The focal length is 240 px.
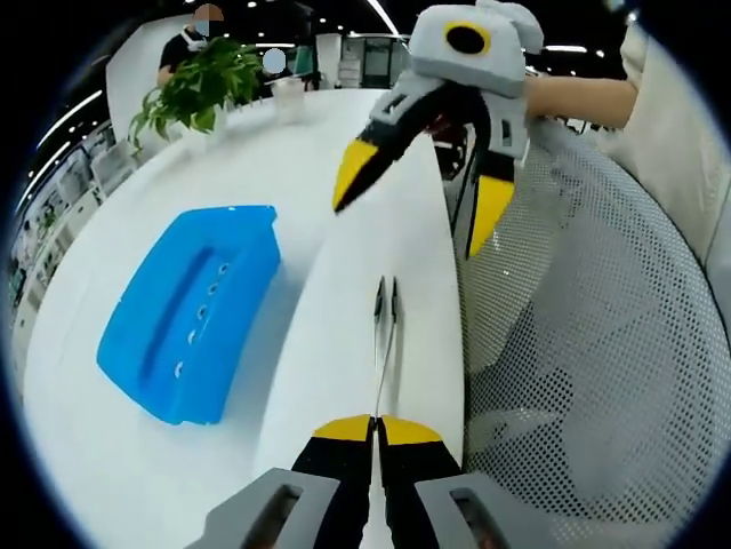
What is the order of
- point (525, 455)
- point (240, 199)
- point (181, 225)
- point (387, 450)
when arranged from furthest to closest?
1. point (240, 199)
2. point (181, 225)
3. point (525, 455)
4. point (387, 450)

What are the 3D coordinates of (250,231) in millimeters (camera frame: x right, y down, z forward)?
(-112, -58, 182)

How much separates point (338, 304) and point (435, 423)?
0.361 ft

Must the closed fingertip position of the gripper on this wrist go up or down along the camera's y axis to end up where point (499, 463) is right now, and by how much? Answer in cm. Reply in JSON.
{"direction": "down", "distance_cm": 5.0}

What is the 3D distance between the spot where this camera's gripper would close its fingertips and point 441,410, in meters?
0.05

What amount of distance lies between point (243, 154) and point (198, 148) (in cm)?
33.3

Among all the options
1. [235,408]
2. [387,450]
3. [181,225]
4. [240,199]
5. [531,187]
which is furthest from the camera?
[240,199]

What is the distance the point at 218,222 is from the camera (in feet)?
0.58

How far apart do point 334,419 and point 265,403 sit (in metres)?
0.05

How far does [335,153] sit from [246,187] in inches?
6.32

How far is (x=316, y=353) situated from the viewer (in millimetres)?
158

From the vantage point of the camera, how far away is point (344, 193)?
0.13 metres

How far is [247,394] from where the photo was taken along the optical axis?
13.7cm

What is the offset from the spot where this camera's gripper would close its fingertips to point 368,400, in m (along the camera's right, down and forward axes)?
(-0.011, 0.006, 0.027)

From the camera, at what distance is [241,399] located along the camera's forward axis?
0.13 meters

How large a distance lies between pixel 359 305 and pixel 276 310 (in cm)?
6.5

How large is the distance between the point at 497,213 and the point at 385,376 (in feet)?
0.39

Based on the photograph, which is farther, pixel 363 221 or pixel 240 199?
pixel 240 199

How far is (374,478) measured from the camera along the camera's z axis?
0.370ft

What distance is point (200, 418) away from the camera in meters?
0.10

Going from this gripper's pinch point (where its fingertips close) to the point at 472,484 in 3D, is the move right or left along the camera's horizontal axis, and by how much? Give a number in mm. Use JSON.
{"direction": "right", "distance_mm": 22}

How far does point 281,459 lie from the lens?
115 mm

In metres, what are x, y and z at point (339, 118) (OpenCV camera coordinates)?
(-0.111, -0.500, 0.527)

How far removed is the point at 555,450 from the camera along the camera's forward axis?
0.306ft

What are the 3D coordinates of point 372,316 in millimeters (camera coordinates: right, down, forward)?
(-5, 13, 178)

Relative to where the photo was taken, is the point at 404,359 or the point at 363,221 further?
the point at 363,221
